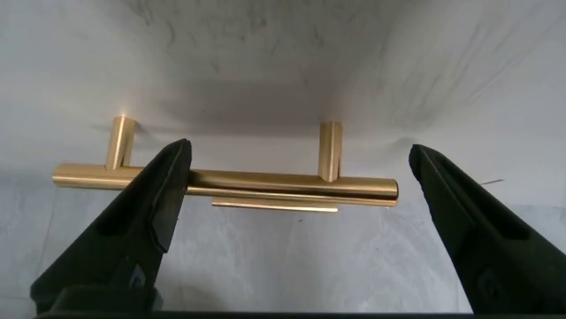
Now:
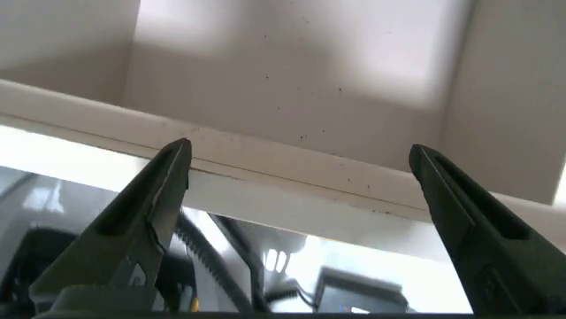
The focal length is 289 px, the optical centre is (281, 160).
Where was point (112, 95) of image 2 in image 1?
out of view
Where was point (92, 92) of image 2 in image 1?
out of view
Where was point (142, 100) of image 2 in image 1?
out of view
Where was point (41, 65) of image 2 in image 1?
out of view
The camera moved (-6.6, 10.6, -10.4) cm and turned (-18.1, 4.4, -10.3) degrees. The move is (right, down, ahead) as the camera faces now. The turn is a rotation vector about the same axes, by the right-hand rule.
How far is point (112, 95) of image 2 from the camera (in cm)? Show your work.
In image 1: out of view, so can't triangulate
Depth by eye: about 27.1 cm
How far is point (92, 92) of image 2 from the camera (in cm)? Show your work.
In image 1: out of view, so can't triangulate
Depth by eye: about 24.3 cm
